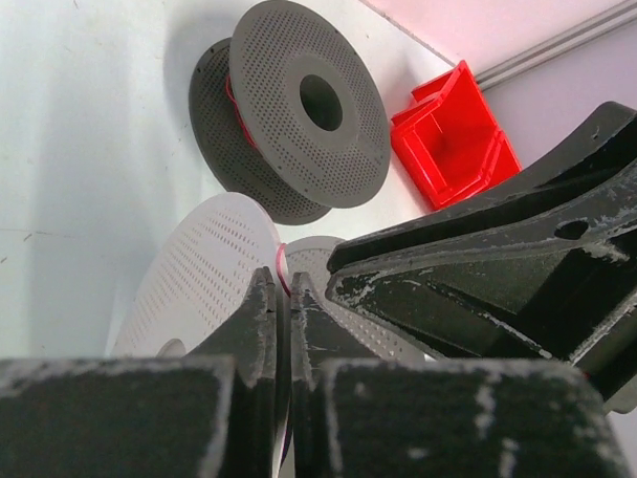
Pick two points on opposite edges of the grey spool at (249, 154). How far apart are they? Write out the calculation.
Actual size ≈ 16.7 cm
Edges: (197, 65), (291, 224)
Size in pixels = √((291 − 197)² + (224 − 65)²) = 185 px
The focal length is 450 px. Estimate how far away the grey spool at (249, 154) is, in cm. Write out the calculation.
Distance = focal length × actual size / size in pixels = 450 × 16.7 / 185 = 40.6 cm
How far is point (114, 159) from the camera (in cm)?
33.1
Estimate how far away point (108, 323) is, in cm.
29.9
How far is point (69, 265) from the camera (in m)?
0.292
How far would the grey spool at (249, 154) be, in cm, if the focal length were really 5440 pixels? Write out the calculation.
Distance = focal length × actual size / size in pixels = 5440 × 16.7 / 185 = 491.1 cm
